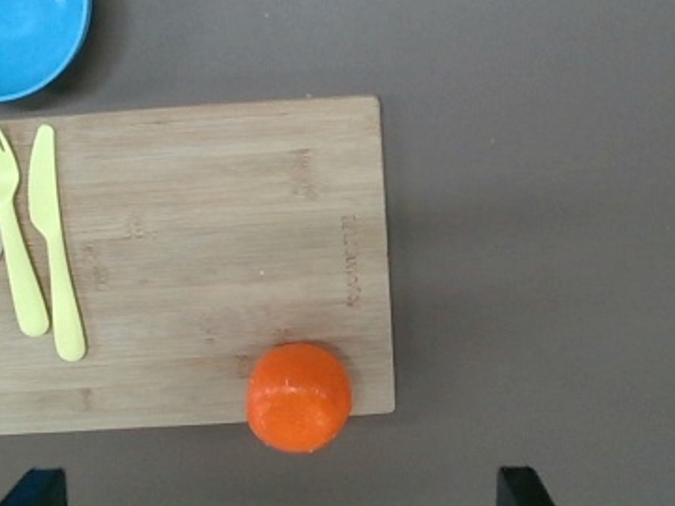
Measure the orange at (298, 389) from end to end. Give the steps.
Actual size ≈ 7.3 cm
Edges: (298, 343), (298, 452)
Apparent size = 452 - 343 = 109 px
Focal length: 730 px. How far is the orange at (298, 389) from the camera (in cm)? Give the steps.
Depth = focal length * actual size / apparent size = 730 * 7.3 / 109 = 48.9 cm
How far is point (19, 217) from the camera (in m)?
0.518
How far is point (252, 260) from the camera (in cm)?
53.1
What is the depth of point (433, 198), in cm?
53.5
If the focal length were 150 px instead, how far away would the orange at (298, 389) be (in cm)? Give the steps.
Depth = focal length * actual size / apparent size = 150 * 7.3 / 109 = 10.0 cm
